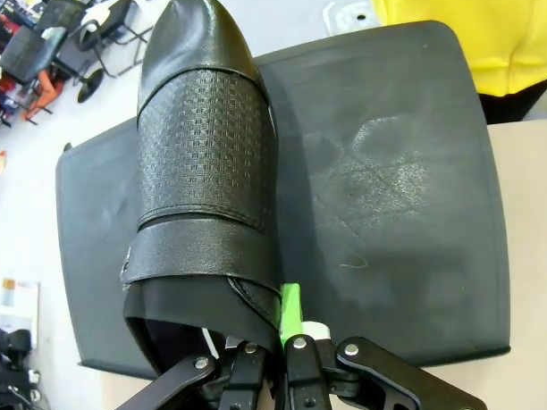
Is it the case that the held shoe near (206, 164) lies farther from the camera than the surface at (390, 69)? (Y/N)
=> N
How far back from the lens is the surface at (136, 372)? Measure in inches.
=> Its depth is about 10.9 in.
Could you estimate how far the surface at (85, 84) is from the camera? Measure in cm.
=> About 240.1 cm.
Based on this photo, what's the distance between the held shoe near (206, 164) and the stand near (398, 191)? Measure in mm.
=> My estimate is 141 mm.
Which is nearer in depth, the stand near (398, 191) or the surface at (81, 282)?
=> It's the stand near (398, 191).
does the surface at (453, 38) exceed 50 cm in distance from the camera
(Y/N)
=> N
